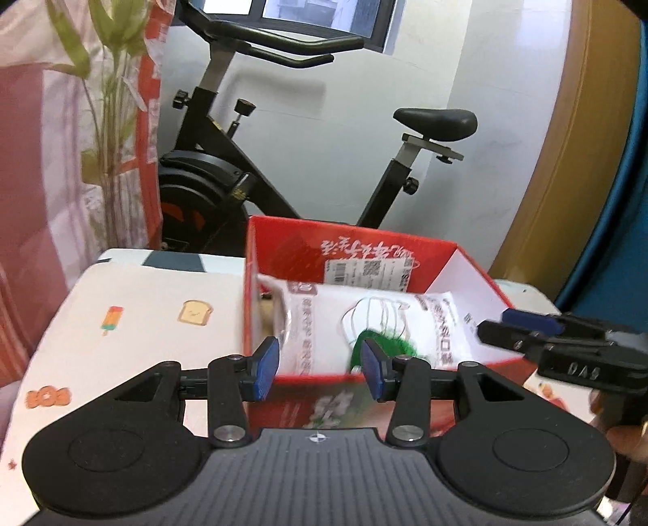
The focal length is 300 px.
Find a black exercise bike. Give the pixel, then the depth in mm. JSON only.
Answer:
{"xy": [227, 178], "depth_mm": 763}

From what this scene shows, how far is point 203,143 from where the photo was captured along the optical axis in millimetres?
715

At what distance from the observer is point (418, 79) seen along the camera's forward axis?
2.990ft

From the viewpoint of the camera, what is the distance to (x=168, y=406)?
0.069 metres

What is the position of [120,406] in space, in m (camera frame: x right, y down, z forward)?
(-0.051, 0.035, 0.061)

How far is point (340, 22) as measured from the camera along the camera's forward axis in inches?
34.85

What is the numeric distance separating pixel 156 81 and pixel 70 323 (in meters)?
0.505

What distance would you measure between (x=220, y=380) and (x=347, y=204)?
3.734ft

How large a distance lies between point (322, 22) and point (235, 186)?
78.9cm

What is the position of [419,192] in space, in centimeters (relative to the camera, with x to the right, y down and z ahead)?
(42.2, -33.4, 118.2)

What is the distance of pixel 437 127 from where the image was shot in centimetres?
70.8

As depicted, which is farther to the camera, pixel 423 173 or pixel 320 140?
pixel 423 173

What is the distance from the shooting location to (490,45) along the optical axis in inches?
26.59

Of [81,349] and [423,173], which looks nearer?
[81,349]

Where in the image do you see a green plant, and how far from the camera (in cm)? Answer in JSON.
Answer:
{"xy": [109, 93], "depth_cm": 32.4}

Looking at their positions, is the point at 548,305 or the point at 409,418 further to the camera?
the point at 548,305

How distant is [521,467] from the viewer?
41 mm

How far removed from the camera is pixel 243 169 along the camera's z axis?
0.784m

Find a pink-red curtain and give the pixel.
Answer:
(36, 170)

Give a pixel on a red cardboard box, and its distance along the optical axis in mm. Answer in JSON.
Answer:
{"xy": [283, 242], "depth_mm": 375}

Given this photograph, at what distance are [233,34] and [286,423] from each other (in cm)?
60.6
